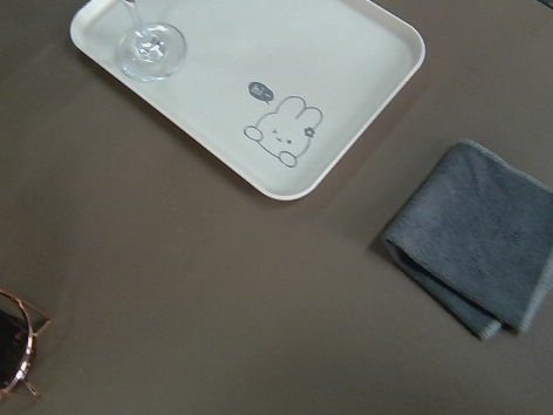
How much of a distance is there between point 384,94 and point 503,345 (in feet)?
0.79

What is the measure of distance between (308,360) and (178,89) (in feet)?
0.91

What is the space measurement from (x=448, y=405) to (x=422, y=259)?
0.11 m

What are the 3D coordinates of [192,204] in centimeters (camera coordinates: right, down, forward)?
(-7.4, -0.3, 48.0)

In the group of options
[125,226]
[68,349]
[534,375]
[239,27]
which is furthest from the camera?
[239,27]

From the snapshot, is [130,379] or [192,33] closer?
[130,379]

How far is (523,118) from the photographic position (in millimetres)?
488

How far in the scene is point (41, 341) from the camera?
0.45 meters

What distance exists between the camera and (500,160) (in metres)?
0.47

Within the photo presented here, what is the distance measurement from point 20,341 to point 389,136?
0.35m

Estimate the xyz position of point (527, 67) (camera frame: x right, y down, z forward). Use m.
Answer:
(0.238, -0.133, 0.506)

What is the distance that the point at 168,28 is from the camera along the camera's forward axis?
0.54m

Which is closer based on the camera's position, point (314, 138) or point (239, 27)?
point (314, 138)

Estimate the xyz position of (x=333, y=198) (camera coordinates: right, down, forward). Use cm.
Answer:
(5.0, -0.8, 47.3)

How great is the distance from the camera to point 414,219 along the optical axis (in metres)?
0.44

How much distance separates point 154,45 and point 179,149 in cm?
11.8

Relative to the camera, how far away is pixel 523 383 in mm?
411

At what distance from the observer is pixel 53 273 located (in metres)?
0.47

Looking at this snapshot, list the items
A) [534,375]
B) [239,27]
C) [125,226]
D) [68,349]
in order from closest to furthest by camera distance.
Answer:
[534,375], [68,349], [125,226], [239,27]

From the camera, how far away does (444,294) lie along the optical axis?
43.4 cm

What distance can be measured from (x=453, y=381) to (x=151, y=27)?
0.43 meters

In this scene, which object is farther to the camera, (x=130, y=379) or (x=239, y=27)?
(x=239, y=27)

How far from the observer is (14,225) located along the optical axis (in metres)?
0.48
